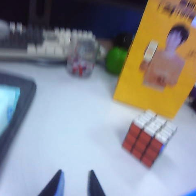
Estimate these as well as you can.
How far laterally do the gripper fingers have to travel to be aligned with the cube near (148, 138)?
91 millimetres right.
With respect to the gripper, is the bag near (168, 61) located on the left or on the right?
Right.
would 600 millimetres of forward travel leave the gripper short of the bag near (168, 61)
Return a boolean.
False
